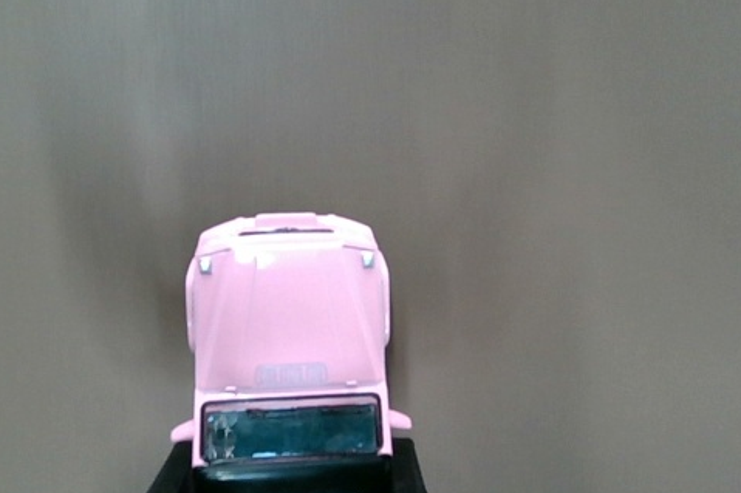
Question: How wide do my fingers need to spread to hold the pink jeep toy at (288, 291)? Measure in centimetres. Answer in JSON.
Answer: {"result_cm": 4.9}

Question: Estimate the distance between the camera and the pink jeep toy at (288, 291). Measure in centimetres. Answer in JSON.
Answer: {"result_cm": 13.9}

